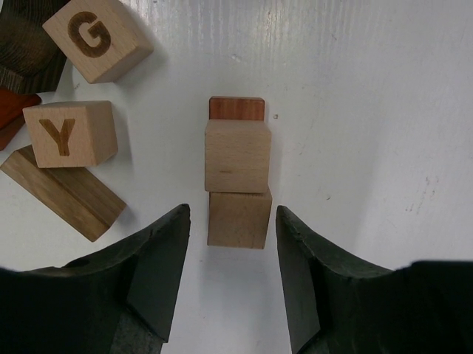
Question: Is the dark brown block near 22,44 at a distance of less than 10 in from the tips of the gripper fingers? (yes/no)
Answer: Yes

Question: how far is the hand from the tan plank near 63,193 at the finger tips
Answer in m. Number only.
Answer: 0.088

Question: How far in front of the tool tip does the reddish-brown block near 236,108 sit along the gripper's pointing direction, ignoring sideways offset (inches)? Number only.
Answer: 1.7

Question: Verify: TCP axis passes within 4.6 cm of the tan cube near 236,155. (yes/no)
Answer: Yes

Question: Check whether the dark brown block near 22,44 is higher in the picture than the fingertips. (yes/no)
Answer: Yes

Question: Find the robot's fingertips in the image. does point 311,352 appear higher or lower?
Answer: Lower

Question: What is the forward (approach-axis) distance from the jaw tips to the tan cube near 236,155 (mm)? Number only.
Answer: 10

